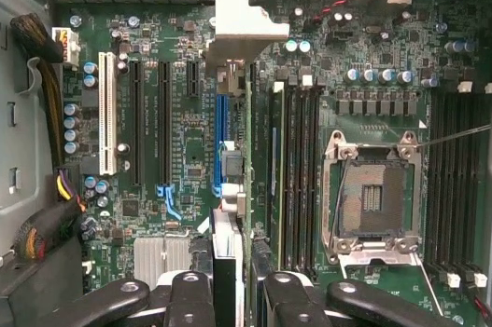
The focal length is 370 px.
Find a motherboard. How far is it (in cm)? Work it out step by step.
Position in the image: (372, 78)
Edges: (65, 132), (484, 154)
Size in the image = √((484 − 65)² + (154 − 132)²) = 420 px
Actual size ≈ 31.6 cm
Depth = focal length × actual size ÷ size in the image = 370 × 31.6 ÷ 420 = 27.8 cm
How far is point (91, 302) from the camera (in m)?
0.093
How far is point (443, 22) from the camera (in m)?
0.274
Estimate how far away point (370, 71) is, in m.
0.267
